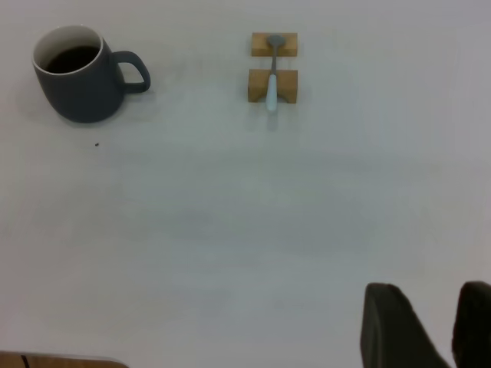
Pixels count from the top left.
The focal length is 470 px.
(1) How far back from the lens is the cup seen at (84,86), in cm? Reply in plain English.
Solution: The distance from the camera to the cup seen at (84,86) is 52.3cm.
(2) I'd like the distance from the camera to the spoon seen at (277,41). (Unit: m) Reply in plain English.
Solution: The range from the camera to the spoon seen at (277,41) is 0.609m.
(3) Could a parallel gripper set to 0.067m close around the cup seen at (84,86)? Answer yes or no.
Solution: no
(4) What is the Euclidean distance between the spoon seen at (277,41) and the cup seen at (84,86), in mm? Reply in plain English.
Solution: The Euclidean distance from the spoon seen at (277,41) to the cup seen at (84,86) measures 249mm.
